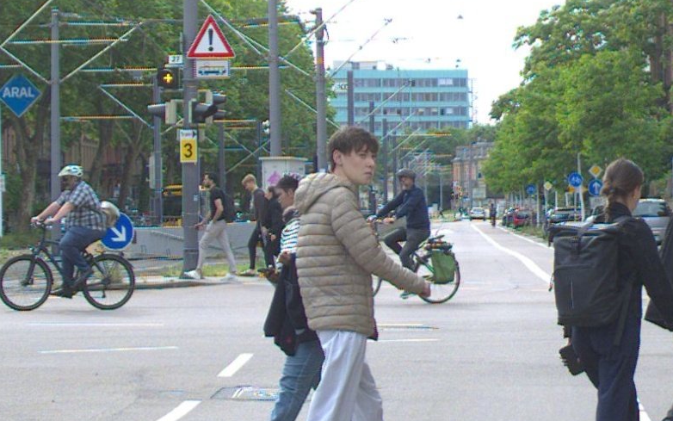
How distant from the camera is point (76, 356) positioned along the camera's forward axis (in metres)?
27.3

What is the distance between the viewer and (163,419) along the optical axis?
65.7 ft

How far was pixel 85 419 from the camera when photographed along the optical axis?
19913 millimetres

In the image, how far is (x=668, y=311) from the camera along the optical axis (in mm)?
13312
